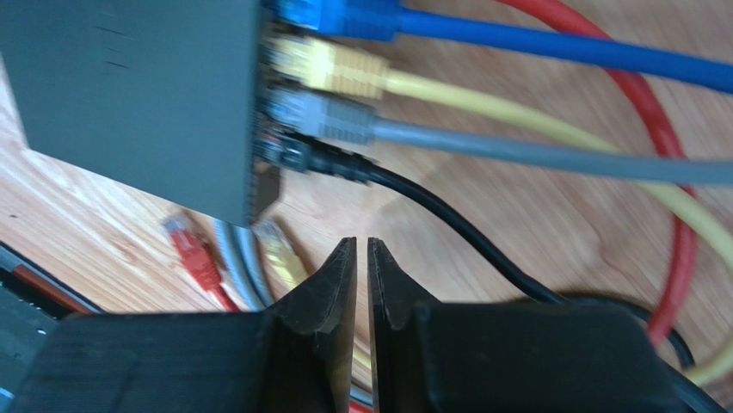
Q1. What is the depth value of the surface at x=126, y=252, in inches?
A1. 8.0 in from the camera.

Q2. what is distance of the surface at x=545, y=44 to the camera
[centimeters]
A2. 9.3 cm from the camera.

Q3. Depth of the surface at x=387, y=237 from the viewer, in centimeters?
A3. The surface at x=387, y=237 sits about 17.0 cm away.

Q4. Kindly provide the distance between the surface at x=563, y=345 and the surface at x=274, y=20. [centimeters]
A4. 10.1 cm or so.

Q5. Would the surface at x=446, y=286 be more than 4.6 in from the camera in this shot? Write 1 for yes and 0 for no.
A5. 1

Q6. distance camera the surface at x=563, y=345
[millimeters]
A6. 32 mm or so.

